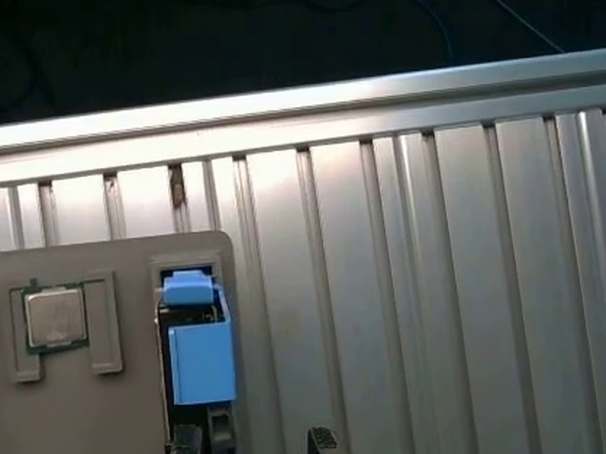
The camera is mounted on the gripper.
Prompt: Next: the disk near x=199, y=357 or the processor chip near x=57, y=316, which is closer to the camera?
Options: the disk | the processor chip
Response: the disk

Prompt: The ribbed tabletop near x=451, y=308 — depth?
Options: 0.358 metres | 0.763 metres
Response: 0.358 metres

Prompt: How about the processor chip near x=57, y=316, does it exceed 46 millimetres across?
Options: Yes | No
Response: No

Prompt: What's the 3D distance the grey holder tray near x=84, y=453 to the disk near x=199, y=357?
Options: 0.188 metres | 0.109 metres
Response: 0.188 metres

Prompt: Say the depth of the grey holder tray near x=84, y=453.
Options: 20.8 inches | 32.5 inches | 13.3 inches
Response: 13.3 inches

